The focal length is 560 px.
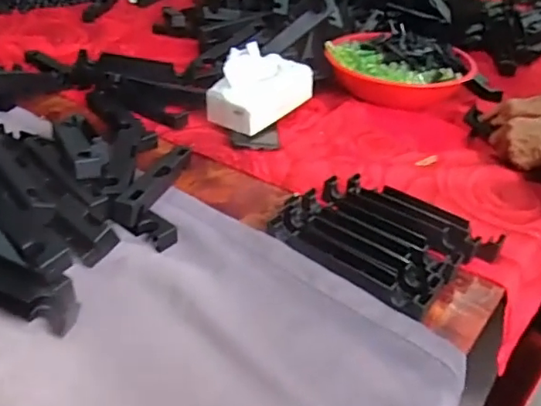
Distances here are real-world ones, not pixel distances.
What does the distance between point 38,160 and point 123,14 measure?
903 millimetres

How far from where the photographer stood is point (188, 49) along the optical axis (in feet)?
3.994

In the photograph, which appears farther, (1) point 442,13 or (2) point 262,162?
(1) point 442,13

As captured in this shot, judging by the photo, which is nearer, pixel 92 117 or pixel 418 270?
pixel 418 270

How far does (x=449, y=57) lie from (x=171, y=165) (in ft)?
1.803

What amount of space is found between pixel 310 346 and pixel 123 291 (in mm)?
202

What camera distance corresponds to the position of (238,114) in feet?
2.804

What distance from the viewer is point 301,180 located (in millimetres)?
766

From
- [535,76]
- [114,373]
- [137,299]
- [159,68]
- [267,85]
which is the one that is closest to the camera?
[114,373]

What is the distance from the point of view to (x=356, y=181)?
2.467ft

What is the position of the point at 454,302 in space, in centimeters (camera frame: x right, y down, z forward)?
(19.5, 10.6, 60.8)

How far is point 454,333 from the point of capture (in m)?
0.564

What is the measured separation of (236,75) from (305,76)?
14.8 cm

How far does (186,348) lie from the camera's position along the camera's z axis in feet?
1.714

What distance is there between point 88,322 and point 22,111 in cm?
53.9

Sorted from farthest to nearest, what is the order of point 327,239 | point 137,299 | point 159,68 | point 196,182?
point 159,68 > point 196,182 > point 327,239 > point 137,299

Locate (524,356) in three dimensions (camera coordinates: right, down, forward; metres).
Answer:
(0.369, 0.223, 0.842)

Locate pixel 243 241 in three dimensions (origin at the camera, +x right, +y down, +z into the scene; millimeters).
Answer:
(-33, 45, 652)

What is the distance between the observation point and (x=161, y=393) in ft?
1.591

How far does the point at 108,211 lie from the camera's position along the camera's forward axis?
0.645m

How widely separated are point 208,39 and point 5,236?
76.6 cm

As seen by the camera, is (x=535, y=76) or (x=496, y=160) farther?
(x=535, y=76)

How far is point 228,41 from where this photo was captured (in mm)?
1166
